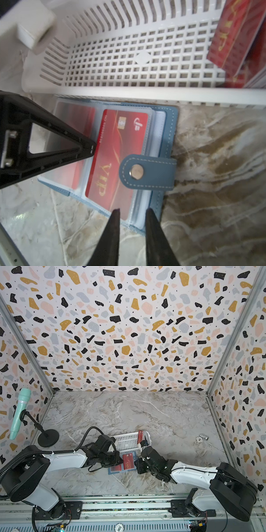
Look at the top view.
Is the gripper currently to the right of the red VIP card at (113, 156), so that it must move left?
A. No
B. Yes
B. Yes
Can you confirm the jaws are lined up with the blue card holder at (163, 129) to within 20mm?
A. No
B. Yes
A. No
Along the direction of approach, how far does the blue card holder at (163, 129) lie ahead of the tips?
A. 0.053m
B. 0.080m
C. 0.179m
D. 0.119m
A. 0.053m
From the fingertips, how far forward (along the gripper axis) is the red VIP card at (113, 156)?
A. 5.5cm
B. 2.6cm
A. 5.5cm
